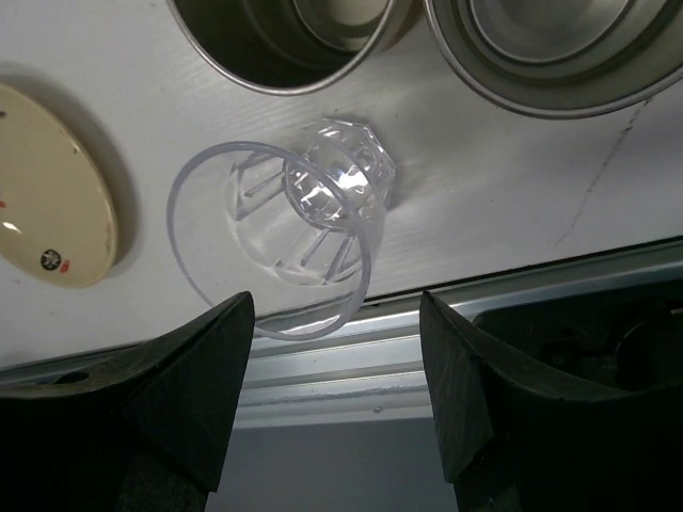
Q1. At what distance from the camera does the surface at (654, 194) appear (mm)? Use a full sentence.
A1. The surface at (654, 194) appears at a camera distance of 189 millimetres.

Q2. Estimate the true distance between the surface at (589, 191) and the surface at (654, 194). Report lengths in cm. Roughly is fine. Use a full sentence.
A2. The direct distance between the surface at (589, 191) and the surface at (654, 194) works out to 3 centimetres.

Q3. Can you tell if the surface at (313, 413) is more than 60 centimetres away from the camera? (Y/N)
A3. N

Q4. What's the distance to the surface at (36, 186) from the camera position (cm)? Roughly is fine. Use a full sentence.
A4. Measured from the camera, the surface at (36, 186) is 30 centimetres away.

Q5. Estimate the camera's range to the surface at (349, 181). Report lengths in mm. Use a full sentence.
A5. The estimated depth of the surface at (349, 181) from the camera is 228 millimetres.

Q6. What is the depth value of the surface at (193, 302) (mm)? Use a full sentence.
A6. From the lens, the surface at (193, 302) is about 315 millimetres away.

